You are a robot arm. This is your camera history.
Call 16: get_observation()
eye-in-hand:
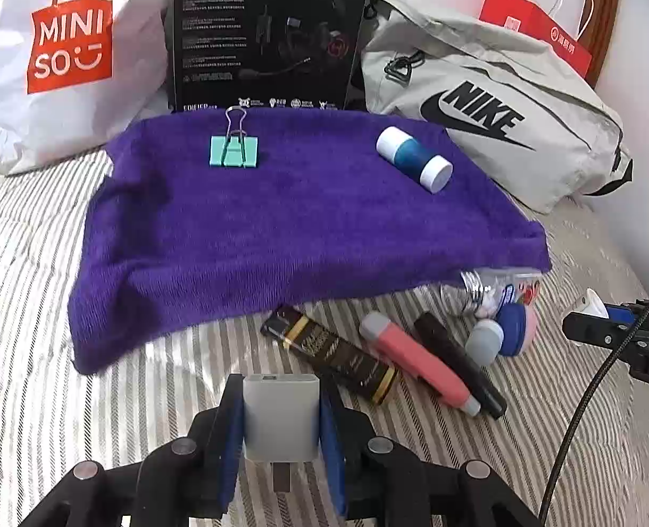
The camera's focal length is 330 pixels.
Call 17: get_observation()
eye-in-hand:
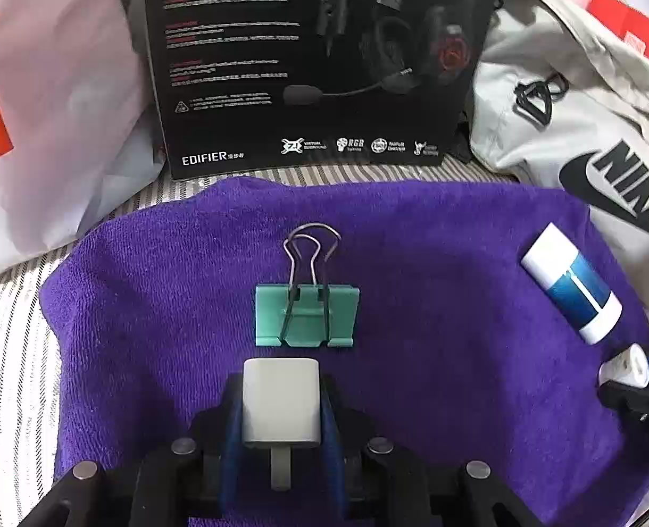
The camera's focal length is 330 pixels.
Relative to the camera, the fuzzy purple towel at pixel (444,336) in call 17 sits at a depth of 5.9 inches.
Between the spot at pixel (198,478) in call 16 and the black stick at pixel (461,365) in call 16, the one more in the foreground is the spot at pixel (198,478) in call 16.
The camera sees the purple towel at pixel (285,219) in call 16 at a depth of 9.3 inches.
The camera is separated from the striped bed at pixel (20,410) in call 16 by 4.2 inches.
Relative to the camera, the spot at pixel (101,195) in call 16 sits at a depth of 6.7 inches.
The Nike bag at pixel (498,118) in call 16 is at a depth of 12.5 inches.
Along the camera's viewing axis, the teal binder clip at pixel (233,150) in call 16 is 10.5 inches out.
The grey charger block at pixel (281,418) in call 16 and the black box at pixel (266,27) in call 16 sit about 14.4 inches from each other.
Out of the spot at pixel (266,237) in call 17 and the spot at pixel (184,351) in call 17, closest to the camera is the spot at pixel (184,351) in call 17.
